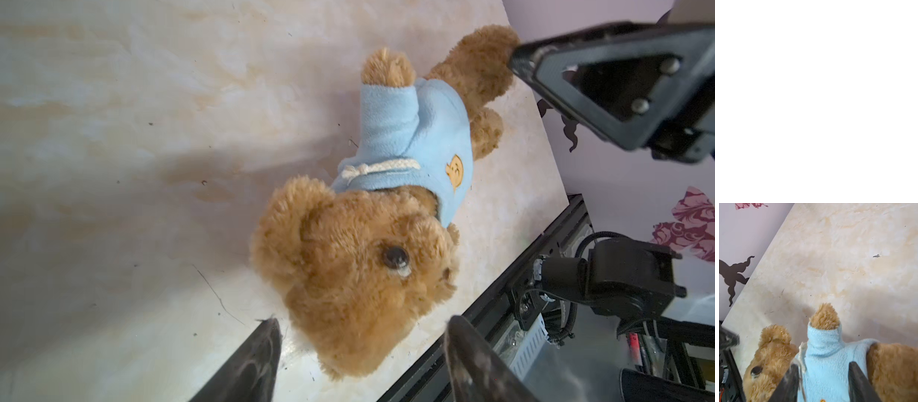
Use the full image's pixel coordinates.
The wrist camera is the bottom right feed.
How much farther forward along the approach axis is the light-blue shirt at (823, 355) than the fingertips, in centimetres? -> In the pointing direction, the distance still to close between the jaws and the light-blue shirt at (823, 355) is 5.2 centimetres.
